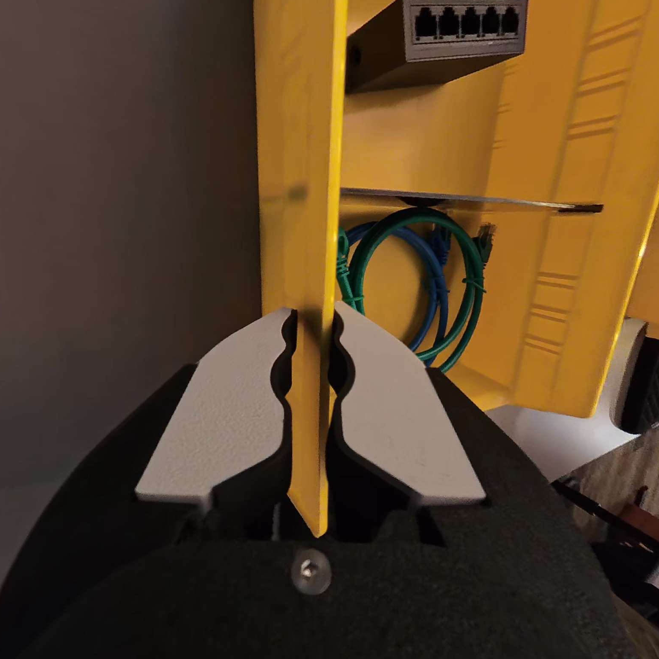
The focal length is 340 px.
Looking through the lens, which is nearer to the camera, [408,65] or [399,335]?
[408,65]

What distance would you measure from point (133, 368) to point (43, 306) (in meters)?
0.050

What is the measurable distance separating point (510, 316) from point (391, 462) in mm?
238

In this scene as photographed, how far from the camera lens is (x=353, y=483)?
0.070 meters

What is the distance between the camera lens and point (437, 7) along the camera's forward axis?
0.158 metres

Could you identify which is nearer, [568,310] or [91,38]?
[91,38]

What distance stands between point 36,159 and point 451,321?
0.918ft

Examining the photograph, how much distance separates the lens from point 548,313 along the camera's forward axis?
248 mm

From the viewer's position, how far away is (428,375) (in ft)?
0.306

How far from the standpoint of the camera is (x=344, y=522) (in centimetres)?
26.9

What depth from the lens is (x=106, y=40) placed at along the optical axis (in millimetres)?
145

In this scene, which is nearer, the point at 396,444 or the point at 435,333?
the point at 396,444

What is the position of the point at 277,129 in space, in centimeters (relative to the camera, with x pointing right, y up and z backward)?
(-2.2, 8.4, -14.5)

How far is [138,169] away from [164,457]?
0.496 feet

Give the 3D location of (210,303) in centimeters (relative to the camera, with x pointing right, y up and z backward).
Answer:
(-6.9, 1.4, -19.5)

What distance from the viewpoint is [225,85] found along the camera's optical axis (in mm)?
171

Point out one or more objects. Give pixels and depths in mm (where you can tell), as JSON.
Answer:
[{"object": "dark grey network switch", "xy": [438, 41], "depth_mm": 164}, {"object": "yellow bin", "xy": [296, 99], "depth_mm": 124}, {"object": "coiled green ethernet cord", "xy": [469, 307]}, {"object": "coiled blue ethernet cord", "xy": [436, 298]}, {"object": "plain grey wall", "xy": [74, 187], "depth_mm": 152}, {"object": "thin dark divider", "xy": [482, 201], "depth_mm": 183}]

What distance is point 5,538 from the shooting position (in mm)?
174
